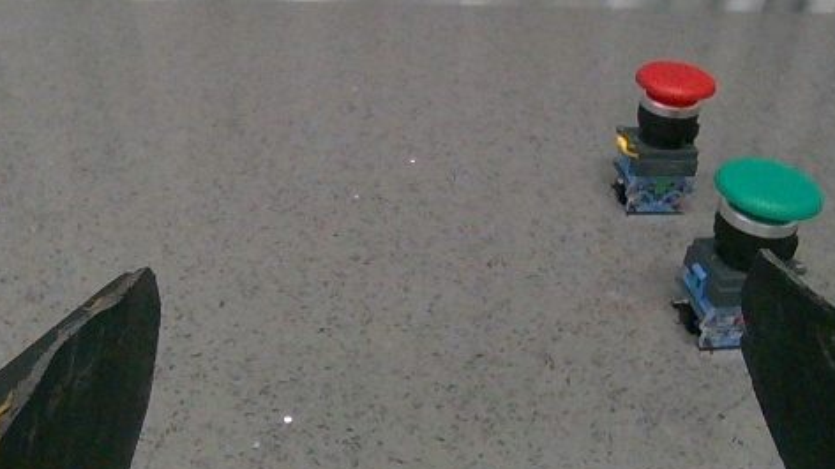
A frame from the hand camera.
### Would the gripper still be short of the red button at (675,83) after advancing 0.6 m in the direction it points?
no

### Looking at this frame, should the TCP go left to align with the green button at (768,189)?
no

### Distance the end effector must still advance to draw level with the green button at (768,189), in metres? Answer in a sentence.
I'd say 0.144 m.

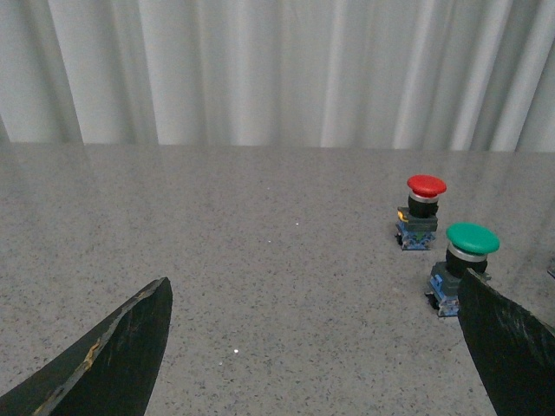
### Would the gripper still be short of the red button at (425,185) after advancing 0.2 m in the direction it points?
yes

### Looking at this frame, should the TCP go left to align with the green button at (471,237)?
no

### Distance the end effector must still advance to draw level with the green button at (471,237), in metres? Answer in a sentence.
I'd say 0.144 m.

